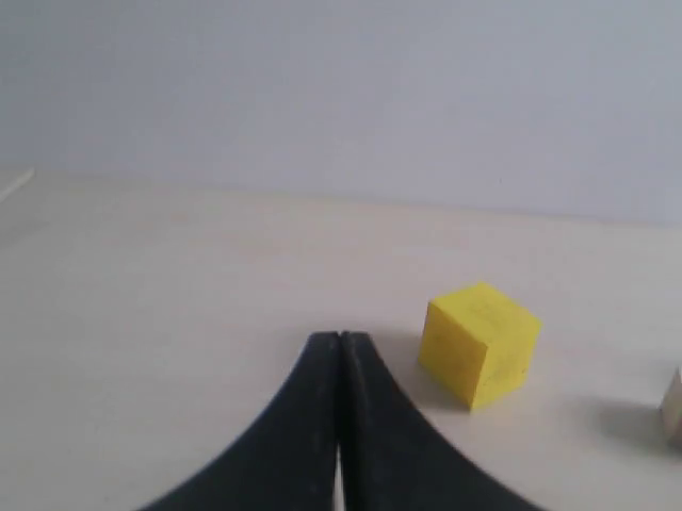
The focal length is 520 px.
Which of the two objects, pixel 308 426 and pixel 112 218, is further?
pixel 112 218

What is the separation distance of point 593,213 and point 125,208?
598 mm

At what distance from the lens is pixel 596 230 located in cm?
69.6

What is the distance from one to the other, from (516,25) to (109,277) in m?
0.51

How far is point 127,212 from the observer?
61.8 cm

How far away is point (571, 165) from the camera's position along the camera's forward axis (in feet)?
2.20

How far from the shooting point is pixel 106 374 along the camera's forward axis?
0.39 metres

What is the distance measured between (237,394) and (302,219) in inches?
11.41

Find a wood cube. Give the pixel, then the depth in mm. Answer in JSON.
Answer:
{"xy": [674, 407], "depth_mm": 379}

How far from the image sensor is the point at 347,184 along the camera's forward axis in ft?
2.25

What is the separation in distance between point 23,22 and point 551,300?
64.3 cm

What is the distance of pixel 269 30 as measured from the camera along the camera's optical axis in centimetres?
59.1

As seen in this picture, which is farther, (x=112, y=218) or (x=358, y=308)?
(x=112, y=218)

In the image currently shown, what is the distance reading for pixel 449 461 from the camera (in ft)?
0.23

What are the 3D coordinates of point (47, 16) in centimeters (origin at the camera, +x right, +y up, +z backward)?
(-32.1, 23.7, -58.3)

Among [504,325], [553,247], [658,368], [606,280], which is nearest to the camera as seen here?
[504,325]

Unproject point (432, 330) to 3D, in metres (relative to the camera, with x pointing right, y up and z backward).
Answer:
(0.072, -0.077, -0.406)

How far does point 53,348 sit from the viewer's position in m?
0.41

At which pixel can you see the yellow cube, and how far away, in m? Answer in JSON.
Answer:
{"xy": [478, 342], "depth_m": 0.367}
